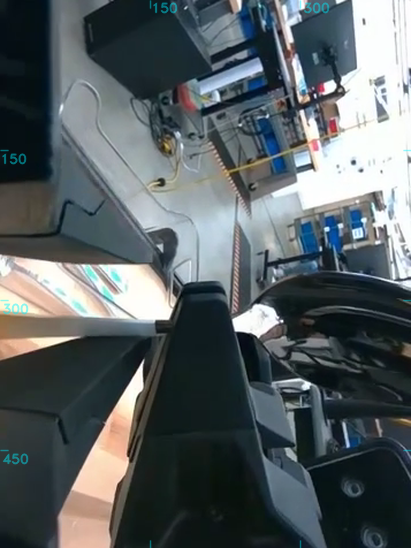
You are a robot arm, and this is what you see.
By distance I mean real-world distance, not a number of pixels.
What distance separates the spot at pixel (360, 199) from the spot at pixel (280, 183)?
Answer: 5.7 ft
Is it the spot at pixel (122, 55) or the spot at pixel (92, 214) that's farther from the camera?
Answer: the spot at pixel (122, 55)
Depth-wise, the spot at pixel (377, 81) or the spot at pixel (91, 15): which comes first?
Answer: the spot at pixel (91, 15)
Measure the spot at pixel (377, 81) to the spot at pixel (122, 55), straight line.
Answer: 13.2 ft
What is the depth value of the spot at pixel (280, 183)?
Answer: 16.7 ft
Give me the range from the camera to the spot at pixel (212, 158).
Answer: 13.1 ft
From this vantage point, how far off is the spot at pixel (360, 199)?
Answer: 19.7 ft
